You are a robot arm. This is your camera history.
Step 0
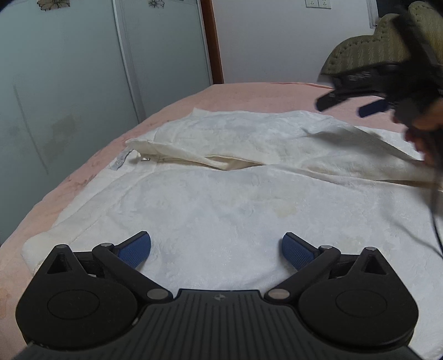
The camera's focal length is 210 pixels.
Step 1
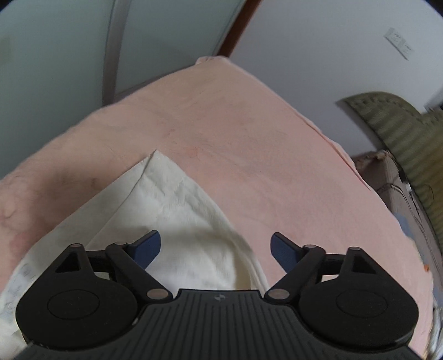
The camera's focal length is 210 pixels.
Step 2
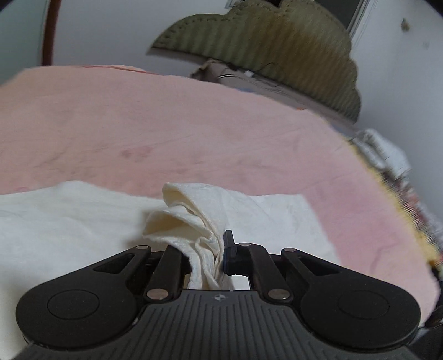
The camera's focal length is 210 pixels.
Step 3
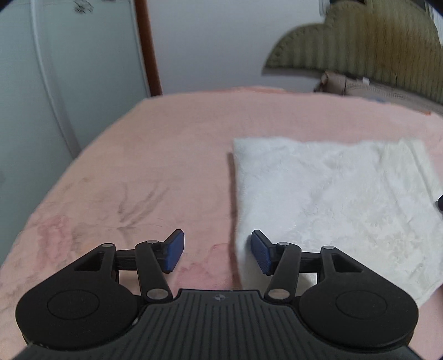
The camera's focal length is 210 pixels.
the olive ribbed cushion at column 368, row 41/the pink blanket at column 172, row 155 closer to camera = The pink blanket.
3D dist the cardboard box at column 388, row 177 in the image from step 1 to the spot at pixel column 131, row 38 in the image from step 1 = 127.9 cm.
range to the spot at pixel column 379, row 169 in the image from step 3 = 20.4 cm.
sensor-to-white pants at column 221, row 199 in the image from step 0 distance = 17.2 cm.
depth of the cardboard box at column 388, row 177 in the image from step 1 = 79.8 cm.
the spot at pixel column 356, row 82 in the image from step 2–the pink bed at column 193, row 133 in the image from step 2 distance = 191.4 cm.
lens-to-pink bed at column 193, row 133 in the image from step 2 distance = 37.8 cm.
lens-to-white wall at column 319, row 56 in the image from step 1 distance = 92.2 cm.
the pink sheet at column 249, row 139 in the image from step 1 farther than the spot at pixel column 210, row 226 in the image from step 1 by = 9.5 cm.
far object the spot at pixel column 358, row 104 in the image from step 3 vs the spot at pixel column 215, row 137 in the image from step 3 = The spot at pixel column 358, row 104 in the image from step 3.
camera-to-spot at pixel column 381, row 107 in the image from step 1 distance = 84.5 cm.
